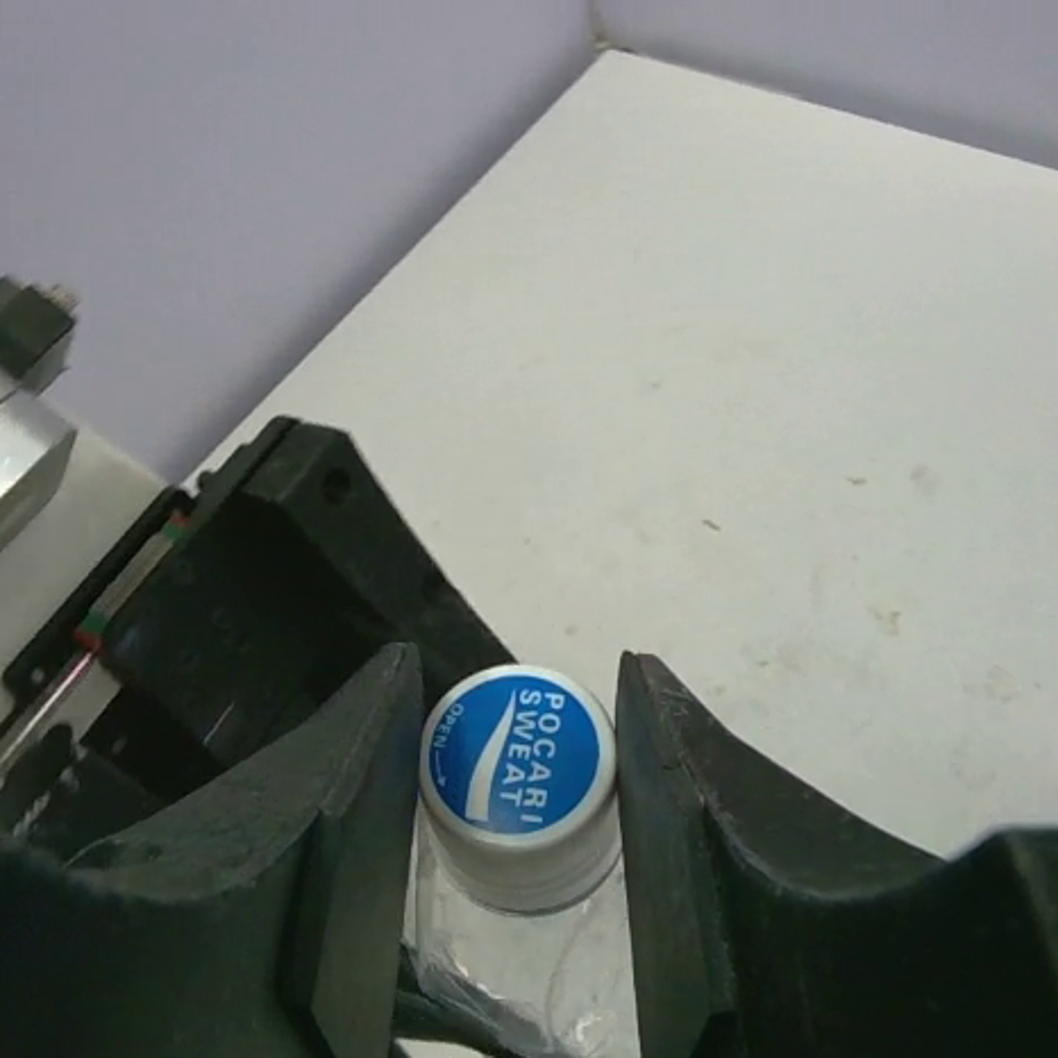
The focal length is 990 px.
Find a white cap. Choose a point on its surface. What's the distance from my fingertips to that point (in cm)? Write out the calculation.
Where the fingertips would meet: pixel (515, 664), depth ≈ 14.9 cm
White cap: pixel (518, 736), depth ≈ 13.8 cm
Ahead = object depth − fingertip depth = 13.8 − 14.9 = -1.1 cm
Right of the fingertips ≈ 0.1 cm
Down from the fingertips ≈ 0.9 cm
Total distance = √(ahead² + right² + down²) = √((-1.1)² + 0.1² + 0.9²) = 1.4 cm
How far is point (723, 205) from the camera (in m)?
0.76
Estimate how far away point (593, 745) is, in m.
0.14
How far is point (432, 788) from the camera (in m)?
0.13
